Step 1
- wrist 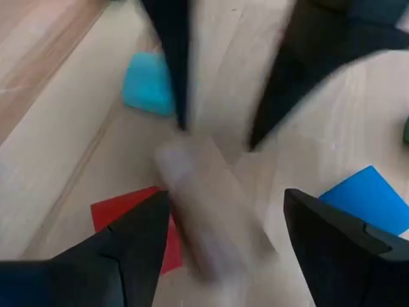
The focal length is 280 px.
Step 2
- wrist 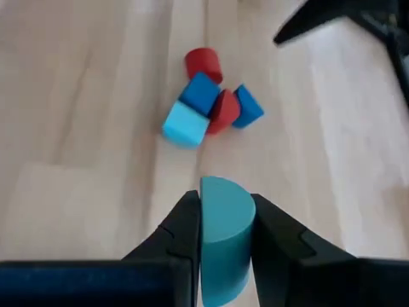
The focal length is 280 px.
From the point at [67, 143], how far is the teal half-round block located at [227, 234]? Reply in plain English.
Just about 6.5 inches.

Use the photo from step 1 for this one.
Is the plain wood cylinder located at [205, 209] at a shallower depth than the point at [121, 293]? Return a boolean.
false

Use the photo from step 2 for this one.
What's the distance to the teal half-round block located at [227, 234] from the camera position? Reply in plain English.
About 3.1 inches from the camera.

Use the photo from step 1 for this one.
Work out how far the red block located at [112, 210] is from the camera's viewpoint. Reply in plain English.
4.3 inches, roughly.

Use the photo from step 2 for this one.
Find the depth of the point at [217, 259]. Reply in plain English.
It's roughly 3.1 inches from the lens.

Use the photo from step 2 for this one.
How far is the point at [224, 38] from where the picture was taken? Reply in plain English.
That's 13.7 inches.

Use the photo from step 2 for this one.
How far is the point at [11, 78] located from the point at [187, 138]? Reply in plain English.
Best guess: 5.5 inches.

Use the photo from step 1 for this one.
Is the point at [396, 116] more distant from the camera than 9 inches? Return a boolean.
false

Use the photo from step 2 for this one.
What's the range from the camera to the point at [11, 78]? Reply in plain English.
The camera is 7.8 inches from the point at [11, 78].

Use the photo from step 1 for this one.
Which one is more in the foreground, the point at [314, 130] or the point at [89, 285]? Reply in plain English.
That would be the point at [89, 285].

